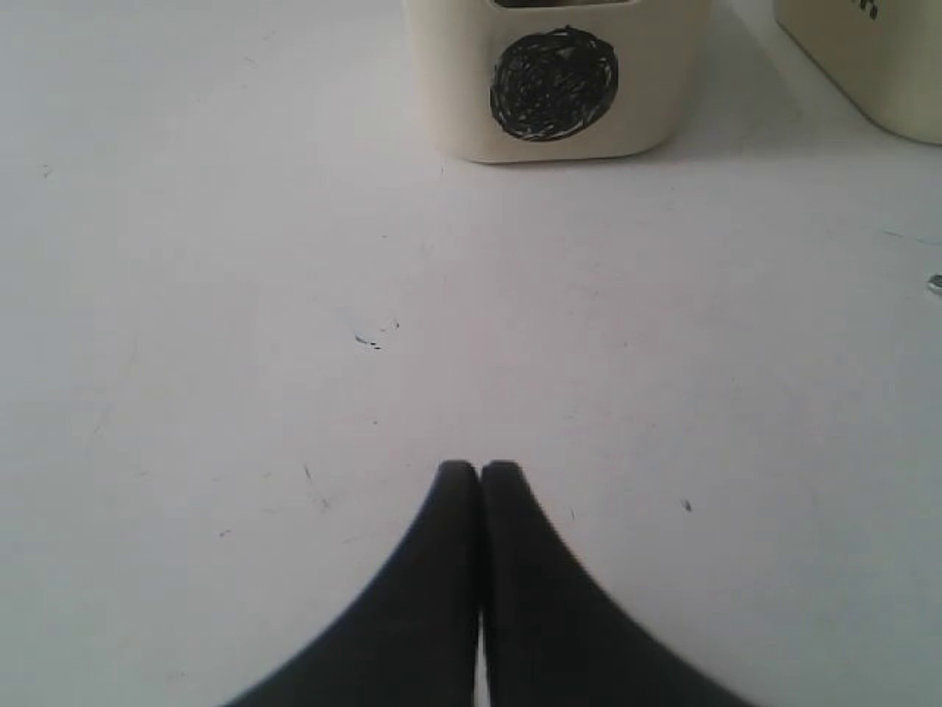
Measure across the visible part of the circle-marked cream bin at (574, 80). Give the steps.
Physical span ≈ 15.1 cm
Edges: (420, 81), (691, 81)
Apparent span = 691 - 420 = 271 px
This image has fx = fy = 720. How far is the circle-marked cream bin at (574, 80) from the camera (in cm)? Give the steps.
Distance from the camera = focal length * physical span / apparent span = 720 * 15.1 / 271 = 40.1 cm
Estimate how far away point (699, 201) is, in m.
0.395
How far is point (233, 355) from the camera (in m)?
0.321
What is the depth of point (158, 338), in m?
0.331
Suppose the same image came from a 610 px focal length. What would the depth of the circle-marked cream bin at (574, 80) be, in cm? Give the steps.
Distance from the camera = focal length * physical span / apparent span = 610 * 15.1 / 271 = 34.0 cm
